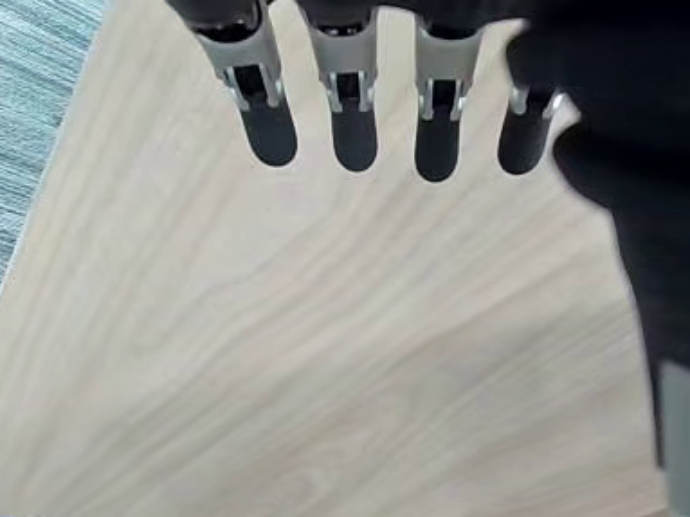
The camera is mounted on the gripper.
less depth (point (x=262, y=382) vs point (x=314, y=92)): point (x=314, y=92)
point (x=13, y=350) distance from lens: 12 inches
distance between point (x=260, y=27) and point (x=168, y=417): 11 inches
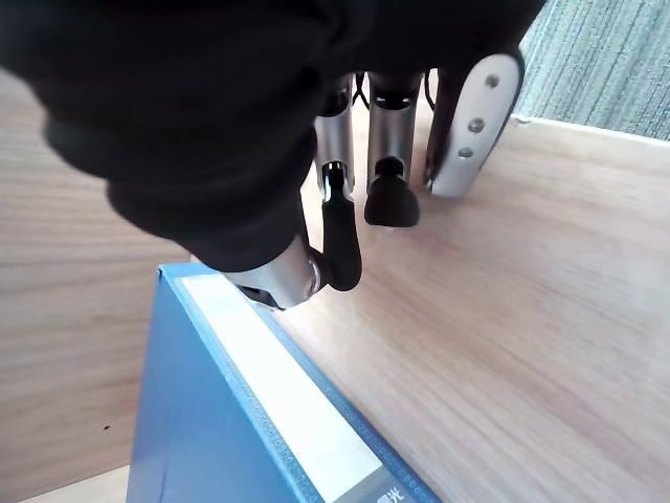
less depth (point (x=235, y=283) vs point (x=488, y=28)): point (x=488, y=28)
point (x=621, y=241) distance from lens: 3 inches
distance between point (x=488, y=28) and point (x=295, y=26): 2 inches
